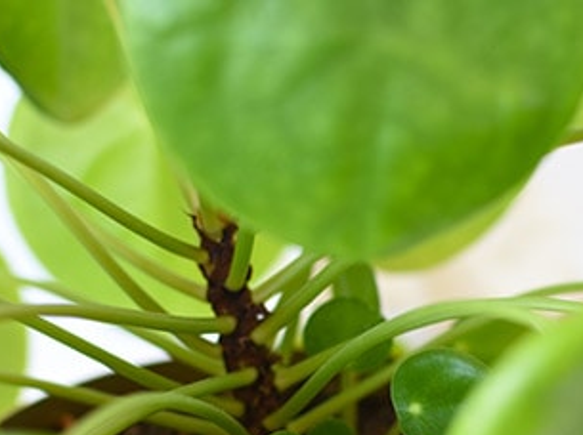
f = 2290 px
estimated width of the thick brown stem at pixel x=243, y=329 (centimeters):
1
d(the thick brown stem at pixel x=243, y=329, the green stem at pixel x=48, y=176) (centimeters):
5
